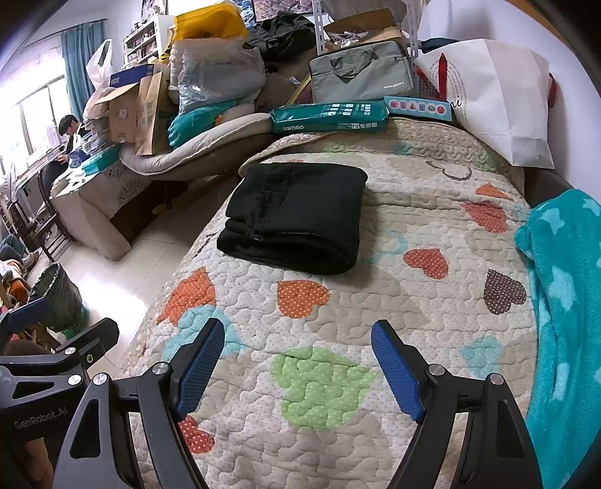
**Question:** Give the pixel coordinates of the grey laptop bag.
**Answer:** [360, 75]

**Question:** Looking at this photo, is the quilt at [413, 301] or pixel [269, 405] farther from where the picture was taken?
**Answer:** The quilt at [413, 301].

